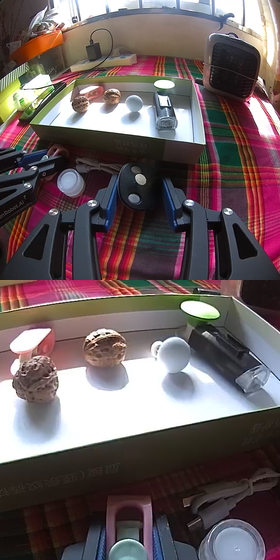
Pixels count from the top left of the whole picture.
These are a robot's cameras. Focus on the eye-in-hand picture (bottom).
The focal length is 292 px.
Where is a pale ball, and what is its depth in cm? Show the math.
Location: (174, 354)
Opposite edges: (162, 341), (185, 367)
Apparent size = √((185 - 162)² + (367 - 341)²) = 35 px
Actual size ≈ 2.4 cm
Distance = focal length · actual size / apparent size = 292 · 2.4 / 35 = 20.0 cm
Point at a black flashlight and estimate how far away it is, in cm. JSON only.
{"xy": [225, 356], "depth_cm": 19.6}
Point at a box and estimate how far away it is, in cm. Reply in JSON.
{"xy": [128, 456], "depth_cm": 12.3}
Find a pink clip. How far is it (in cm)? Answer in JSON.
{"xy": [129, 553], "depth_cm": 9.8}
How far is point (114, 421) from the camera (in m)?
0.170
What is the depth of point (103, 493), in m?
0.138
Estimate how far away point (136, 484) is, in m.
0.143
